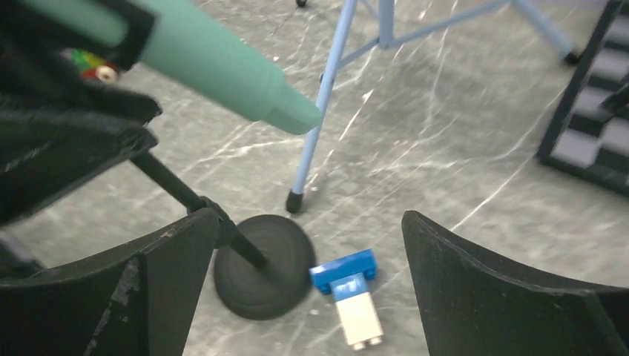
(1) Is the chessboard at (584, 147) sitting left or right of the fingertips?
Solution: right
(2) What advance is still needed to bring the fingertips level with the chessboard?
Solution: 167 mm
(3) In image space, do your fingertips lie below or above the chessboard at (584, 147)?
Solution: below
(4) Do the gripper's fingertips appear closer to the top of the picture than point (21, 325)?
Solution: yes
